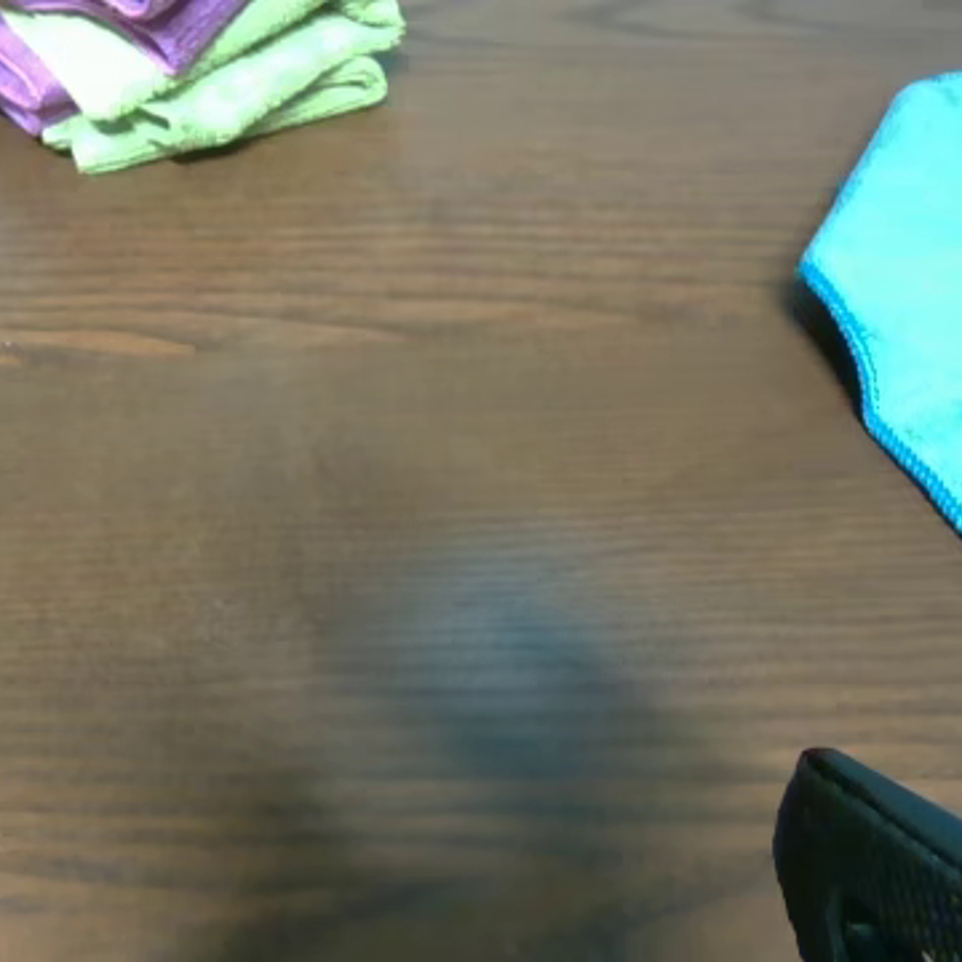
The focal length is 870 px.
1. how far left right up down to get on the yellow-green cloth seen at (180, 124)
(in mm)
82 mm left and 47 mm up.
2. In the approach direction, what's the distance between the fingertips and the yellow-green cloth seen at (180, 124)? (in mm)
330 mm.
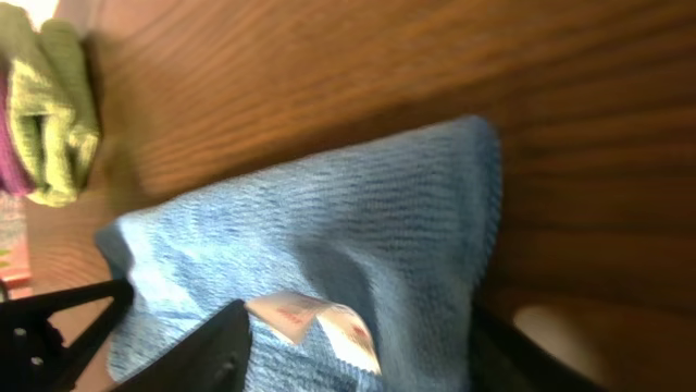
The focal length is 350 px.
3. how far left right up down to get on the yellow-green cloth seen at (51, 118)
(in mm)
247 mm left and 8 mm up.
4. In the approach direction, what's the distance between the fingertips and the white label seen at (288, 310)? (in mm)
11 mm.
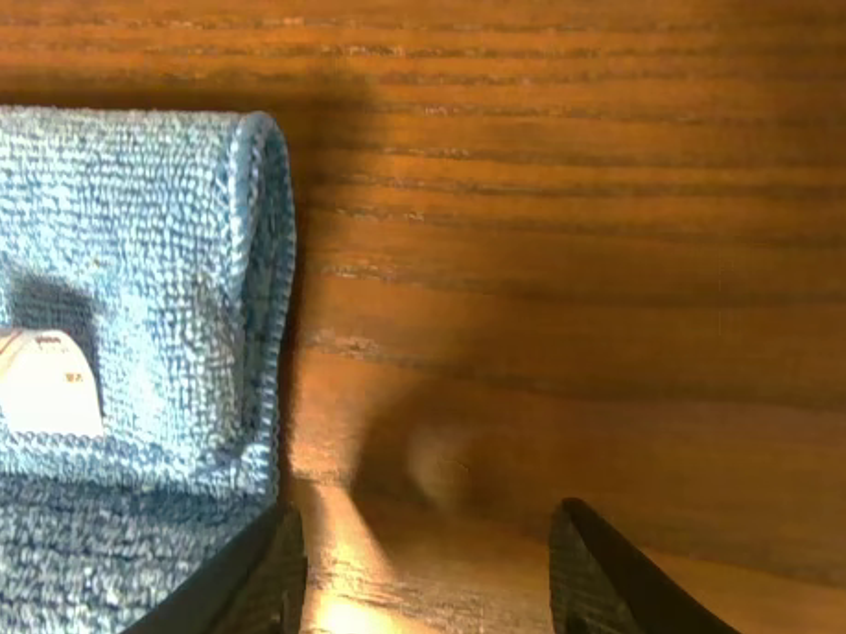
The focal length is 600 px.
5. how far left right up down to get on the white label
(in mm)
61 mm left and 28 mm up.
6. In the approach direction, what's the distance between the fingertips and the white label? (in mm)
10 mm.
